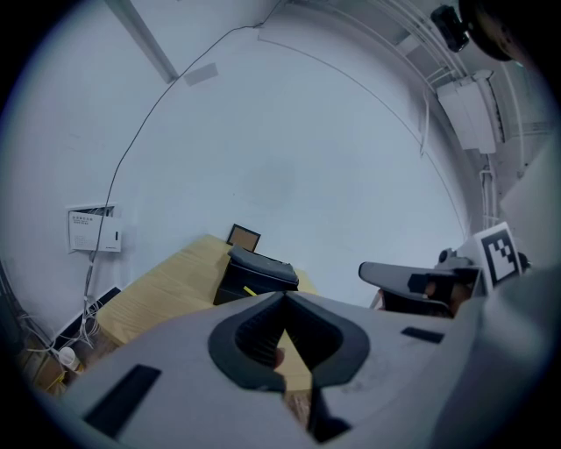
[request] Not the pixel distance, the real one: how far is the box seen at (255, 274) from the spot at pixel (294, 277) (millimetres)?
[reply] 135 mm
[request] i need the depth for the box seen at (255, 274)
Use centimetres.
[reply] 38.6 cm
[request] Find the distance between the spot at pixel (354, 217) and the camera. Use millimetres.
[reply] 758 mm
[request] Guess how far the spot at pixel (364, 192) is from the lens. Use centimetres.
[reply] 74.2 cm
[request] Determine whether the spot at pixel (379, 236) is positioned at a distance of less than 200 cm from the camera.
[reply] yep
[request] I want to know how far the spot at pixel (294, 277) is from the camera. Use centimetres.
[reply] 42.9 cm
